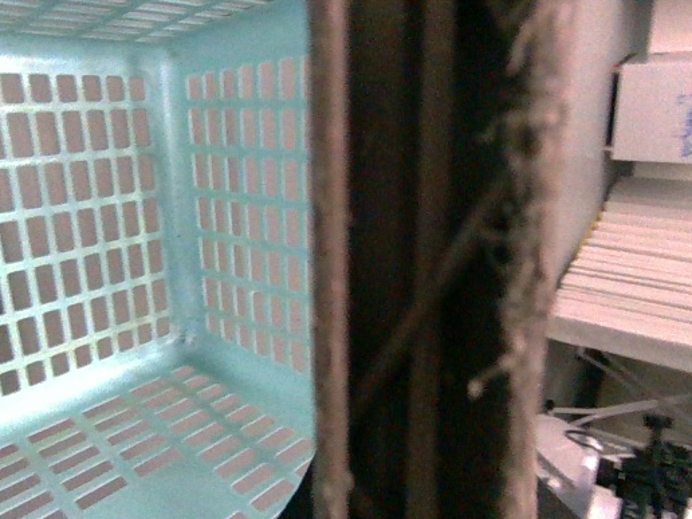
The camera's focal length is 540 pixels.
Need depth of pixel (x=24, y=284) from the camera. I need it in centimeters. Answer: 28.9 centimetres
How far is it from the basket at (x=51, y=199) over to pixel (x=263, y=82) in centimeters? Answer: 13.3 centimetres
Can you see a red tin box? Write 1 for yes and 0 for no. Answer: 0
